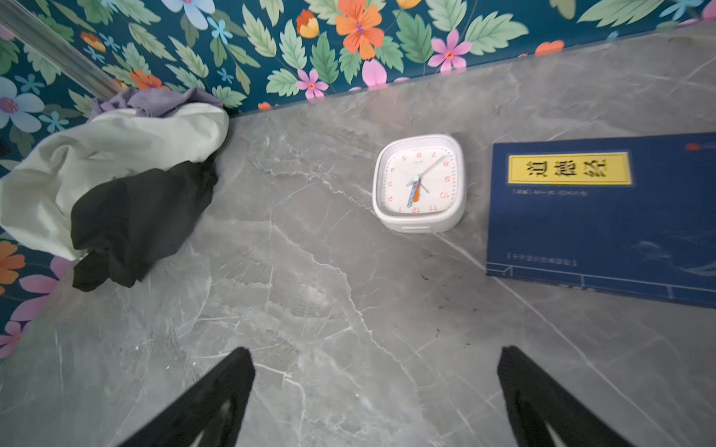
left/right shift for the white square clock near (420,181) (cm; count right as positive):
4.9
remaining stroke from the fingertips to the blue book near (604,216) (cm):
11.6
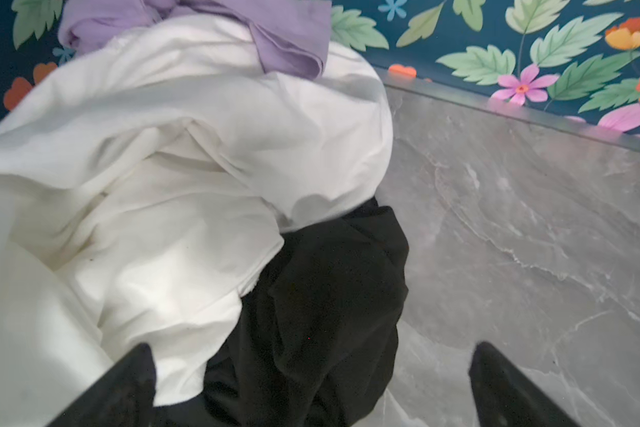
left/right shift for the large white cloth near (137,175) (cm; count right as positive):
-9.5
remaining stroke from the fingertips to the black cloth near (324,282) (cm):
8.4
